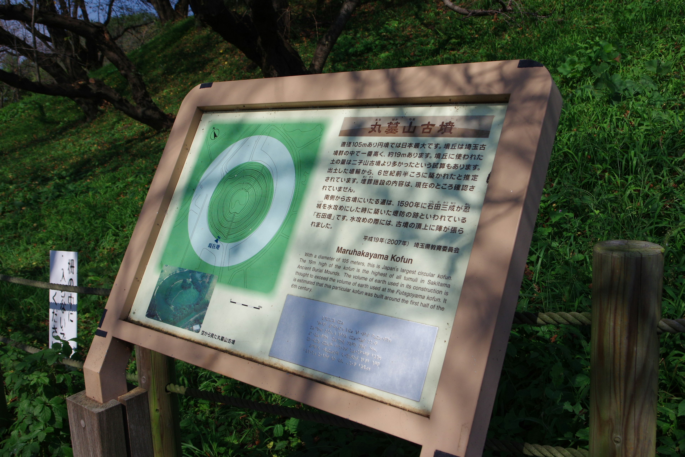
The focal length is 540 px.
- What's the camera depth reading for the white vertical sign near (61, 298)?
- about 2.69 metres
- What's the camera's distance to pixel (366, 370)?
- about 1.25 metres
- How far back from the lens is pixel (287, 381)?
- about 1.32 metres
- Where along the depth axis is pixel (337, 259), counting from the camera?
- about 1.37 metres
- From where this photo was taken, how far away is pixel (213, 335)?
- about 1.51 metres
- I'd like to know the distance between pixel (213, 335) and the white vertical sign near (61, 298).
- about 1.58 metres
